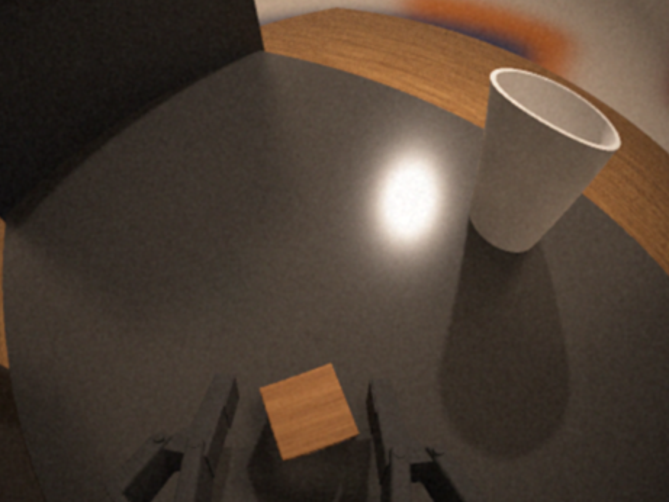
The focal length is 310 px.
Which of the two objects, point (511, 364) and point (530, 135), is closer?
point (530, 135)

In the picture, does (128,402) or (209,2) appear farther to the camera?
(209,2)

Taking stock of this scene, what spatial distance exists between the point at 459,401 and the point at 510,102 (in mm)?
163

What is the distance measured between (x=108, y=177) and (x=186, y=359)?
26.6cm

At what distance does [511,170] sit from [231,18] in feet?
1.702

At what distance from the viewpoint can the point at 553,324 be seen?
0.572 feet

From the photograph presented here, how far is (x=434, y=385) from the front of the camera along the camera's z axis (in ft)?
0.517

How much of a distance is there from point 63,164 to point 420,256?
51.1cm

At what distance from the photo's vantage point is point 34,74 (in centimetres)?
23.8

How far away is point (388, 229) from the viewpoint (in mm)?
223

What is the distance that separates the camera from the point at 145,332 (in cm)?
18.1

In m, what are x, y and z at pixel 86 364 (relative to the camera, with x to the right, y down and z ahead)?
(-0.180, 0.078, 0.165)

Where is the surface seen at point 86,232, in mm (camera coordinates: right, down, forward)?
(-246, -26, 244)

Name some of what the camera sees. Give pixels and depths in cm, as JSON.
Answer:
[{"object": "block", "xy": [308, 412], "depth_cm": 12.1}, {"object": "cup", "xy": [534, 157], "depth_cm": 14.0}]

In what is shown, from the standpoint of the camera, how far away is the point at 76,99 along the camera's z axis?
31.3 centimetres

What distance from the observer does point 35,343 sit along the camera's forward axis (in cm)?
17.3

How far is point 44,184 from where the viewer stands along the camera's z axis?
31.8 centimetres
